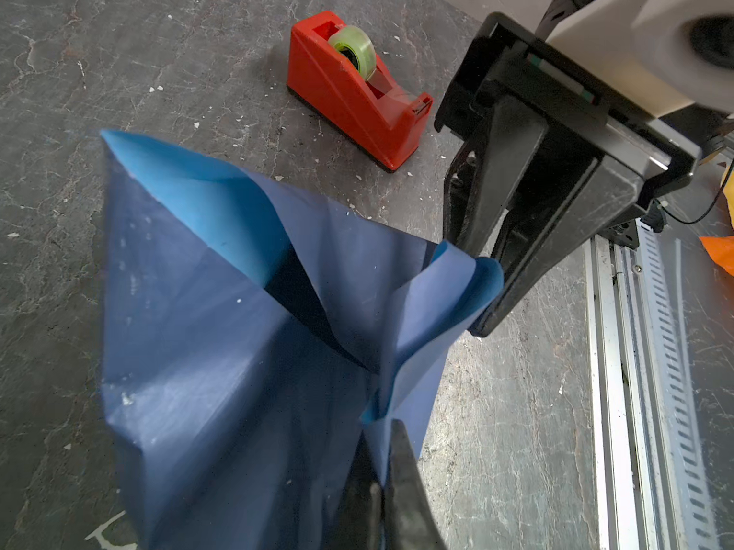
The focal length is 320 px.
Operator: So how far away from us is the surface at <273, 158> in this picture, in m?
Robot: ~0.316 metres.
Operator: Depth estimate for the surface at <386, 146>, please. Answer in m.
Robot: ~0.329 metres.
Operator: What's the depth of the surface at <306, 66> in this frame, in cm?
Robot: ~32.0 centimetres.
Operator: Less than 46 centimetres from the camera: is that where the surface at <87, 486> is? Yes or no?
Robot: Yes.
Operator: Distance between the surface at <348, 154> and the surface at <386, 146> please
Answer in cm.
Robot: ~4.3 centimetres.
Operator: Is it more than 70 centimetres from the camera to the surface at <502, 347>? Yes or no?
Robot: No.
